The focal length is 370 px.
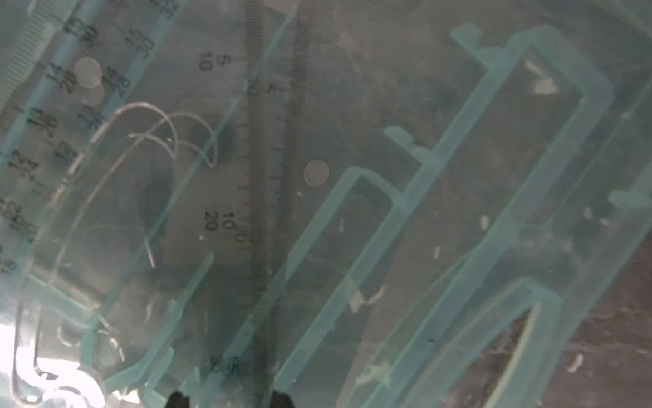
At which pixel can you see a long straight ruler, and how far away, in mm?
[44,93], 80 mm

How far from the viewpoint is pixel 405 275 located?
0.384 feet

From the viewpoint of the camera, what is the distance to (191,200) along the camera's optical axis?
9.4cm

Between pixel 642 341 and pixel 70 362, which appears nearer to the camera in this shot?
pixel 70 362

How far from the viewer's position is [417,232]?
0.116 meters

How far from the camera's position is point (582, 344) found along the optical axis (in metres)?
0.139

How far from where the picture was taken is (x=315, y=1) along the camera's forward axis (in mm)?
98

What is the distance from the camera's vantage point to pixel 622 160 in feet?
0.434

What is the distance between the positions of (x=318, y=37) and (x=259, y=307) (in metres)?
0.070

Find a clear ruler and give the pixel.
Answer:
(256, 151)

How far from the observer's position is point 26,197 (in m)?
0.081

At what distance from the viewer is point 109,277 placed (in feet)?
0.297

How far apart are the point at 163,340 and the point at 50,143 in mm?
58

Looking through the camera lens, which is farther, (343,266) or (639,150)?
(639,150)

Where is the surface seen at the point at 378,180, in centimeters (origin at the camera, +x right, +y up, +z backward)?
(1.3, 0.6, -11.0)

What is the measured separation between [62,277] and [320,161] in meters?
0.075

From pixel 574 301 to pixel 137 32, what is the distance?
0.146 m

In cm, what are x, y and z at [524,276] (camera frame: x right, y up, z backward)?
(5.6, -2.0, -12.9)

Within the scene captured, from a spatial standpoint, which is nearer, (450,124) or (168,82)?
(168,82)
